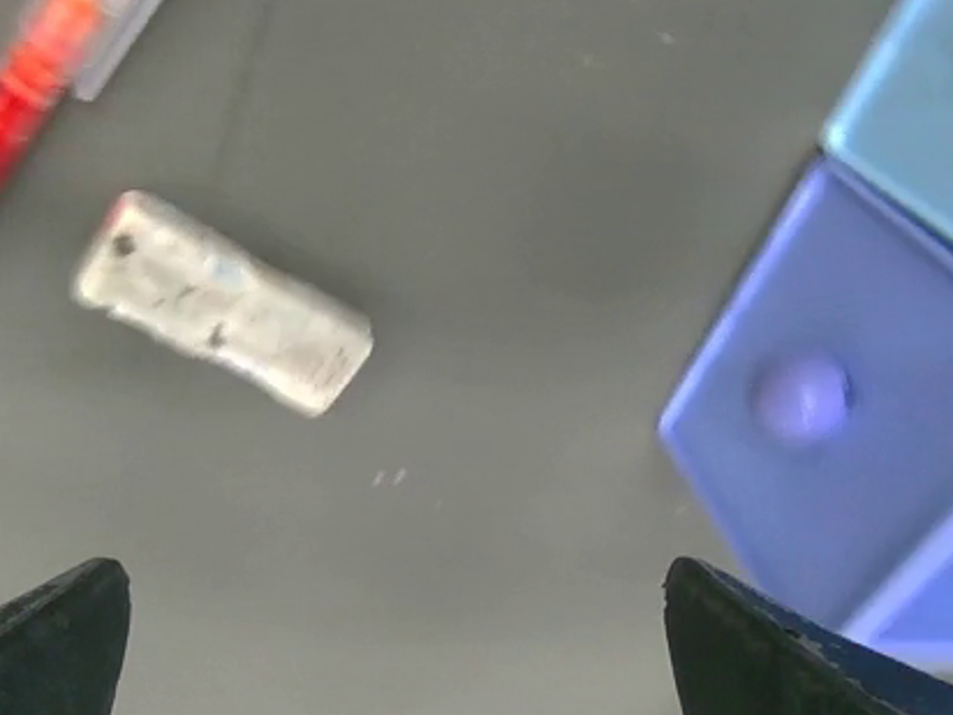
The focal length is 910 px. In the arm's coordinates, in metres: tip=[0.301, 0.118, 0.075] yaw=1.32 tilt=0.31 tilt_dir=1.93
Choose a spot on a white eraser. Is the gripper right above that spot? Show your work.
White eraser: pixel (223, 334)
Where the gripper would land: (332, 410)
Gap right in the image ≈ -0.020 m
Gap up in the image ≈ 0.021 m
Image right, in the arm's axes = (cos(yaw), sin(yaw)) = (cos(1.32), sin(1.32)) = (0.248, 0.969)
Image up, in the arm's axes = (-sin(yaw), cos(yaw)) = (-0.969, 0.248)
Move = gap right * image right + gap up * image up = -0.020 * (0.248, 0.969) + 0.021 * (-0.969, 0.248) = (-0.025, -0.014) m
New position = tip + move = (0.301, 0.118) + (-0.025, -0.014) = (0.276, 0.104) m
Length of the move = sqrt((-0.025)^2 + (-0.014)^2) = 0.029 m
Lined up (within 0.02 m)? 0.029 >= 0.02, so no
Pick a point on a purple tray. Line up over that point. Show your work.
Purple tray: pixel (903, 413)
Where the gripper would land: (332, 410)
Gap right in the image ≈ 0.096 m
Gap up in the image ≈ 0.016 m
Image right, in the arm's axes = (cos(yaw), sin(yaw)) = (cos(1.32), sin(1.32)) = (0.248, 0.969)
Image up, in the arm's axes = (-sin(yaw), cos(yaw)) = (-0.969, 0.248)
Move = gap right * image right + gap up * image up = 0.096 * (0.248, 0.969) + 0.016 * (-0.969, 0.248) = (0.008, 0.097) m
New position = tip + move = (0.301, 0.118) + (0.008, 0.097) = (0.309, 0.215) m
Length of the move = sqrt(0.008^2 + 0.097^2) = 0.097 m
Lined up already (within 0.02 m)? 0.097 >= 0.02, so no
